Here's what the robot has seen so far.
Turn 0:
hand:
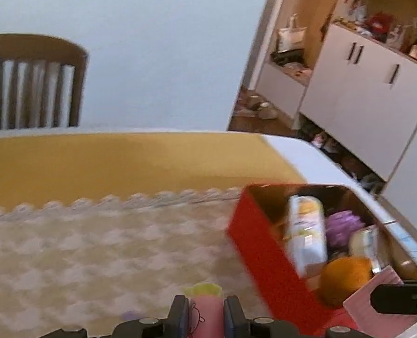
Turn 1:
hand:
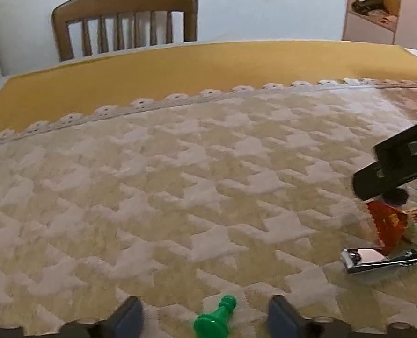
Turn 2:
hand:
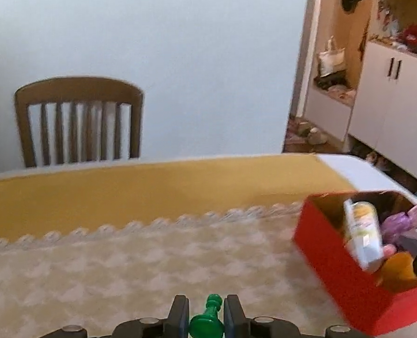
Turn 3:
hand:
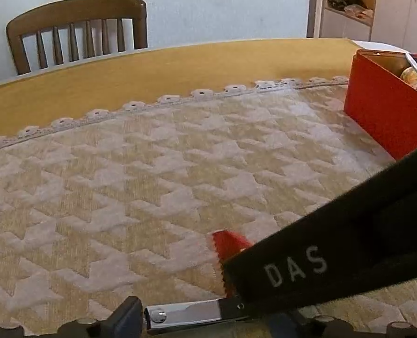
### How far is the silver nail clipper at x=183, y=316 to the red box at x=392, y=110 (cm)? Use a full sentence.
The vector from the silver nail clipper at x=183, y=316 to the red box at x=392, y=110 has a length of 23.3 centimetres.

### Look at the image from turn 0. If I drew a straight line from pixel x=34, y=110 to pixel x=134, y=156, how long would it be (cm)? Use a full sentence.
Going straight from pixel x=34, y=110 to pixel x=134, y=156 covers 72.5 centimetres.

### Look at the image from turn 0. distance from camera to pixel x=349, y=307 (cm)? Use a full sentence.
The camera sees pixel x=349, y=307 at a depth of 20.6 centimetres.

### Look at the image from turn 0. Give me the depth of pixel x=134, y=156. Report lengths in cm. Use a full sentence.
The scene depth at pixel x=134, y=156 is 50.8 centimetres.

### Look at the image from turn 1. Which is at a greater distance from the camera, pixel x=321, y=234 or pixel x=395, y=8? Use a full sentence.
Of pixel x=321, y=234 and pixel x=395, y=8, the camera is farther from pixel x=395, y=8.

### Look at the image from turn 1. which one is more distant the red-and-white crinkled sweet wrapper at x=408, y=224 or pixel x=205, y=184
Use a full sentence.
Of the red-and-white crinkled sweet wrapper at x=408, y=224 and pixel x=205, y=184, the camera is farther from pixel x=205, y=184.

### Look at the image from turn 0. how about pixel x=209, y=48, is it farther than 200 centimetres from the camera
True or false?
false

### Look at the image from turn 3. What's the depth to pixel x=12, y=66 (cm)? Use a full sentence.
The distance between the camera and pixel x=12, y=66 comes out to 99.2 centimetres.

